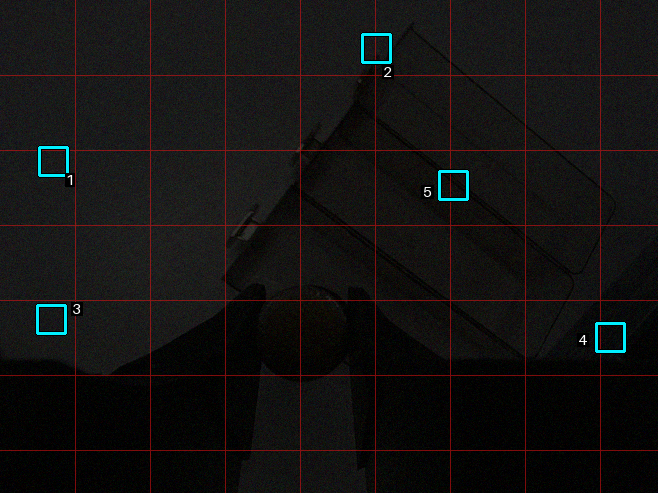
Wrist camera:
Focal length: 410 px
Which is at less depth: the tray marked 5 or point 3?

point 3

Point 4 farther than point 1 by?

about 4.0 inches

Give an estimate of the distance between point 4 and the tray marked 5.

about 9.0 inches

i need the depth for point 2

about 14.5 inches

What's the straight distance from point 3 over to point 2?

about 13.8 inches

